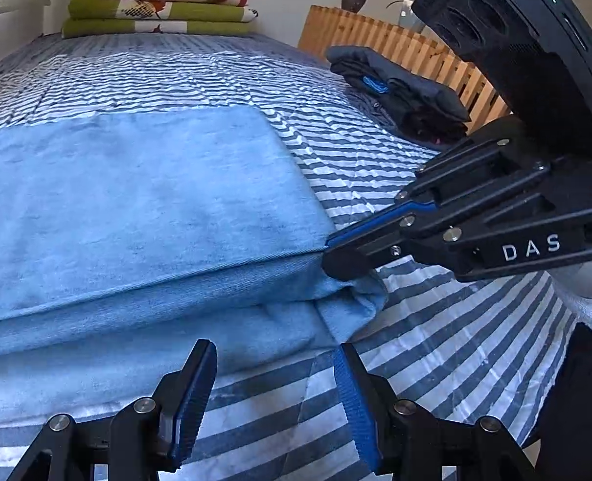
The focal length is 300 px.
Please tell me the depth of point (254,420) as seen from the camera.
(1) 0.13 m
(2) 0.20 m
(1) 0.13 m
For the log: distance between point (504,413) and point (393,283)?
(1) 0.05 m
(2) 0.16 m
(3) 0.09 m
(2) 0.16 m
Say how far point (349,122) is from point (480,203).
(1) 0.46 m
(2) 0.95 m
(1) 0.46 m
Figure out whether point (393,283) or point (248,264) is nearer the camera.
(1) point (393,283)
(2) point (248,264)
(2) point (248,264)
